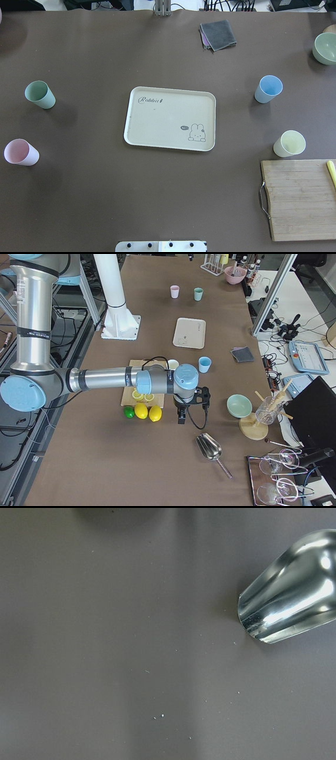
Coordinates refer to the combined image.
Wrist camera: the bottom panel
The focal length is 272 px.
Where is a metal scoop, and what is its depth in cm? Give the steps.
Position in the image: (306, 585)
Endpoints: (290, 547), (334, 620)
Span in the image = √((334 − 290)² + (620 − 547)²) = 85 px
Real span ≈ 9.5 cm
Distance = focal length × real span ÷ span in the image = 272 × 9.5 ÷ 85 = 30.4 cm
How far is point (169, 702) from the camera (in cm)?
35.3
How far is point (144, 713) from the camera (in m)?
0.357
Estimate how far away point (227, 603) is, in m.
0.345
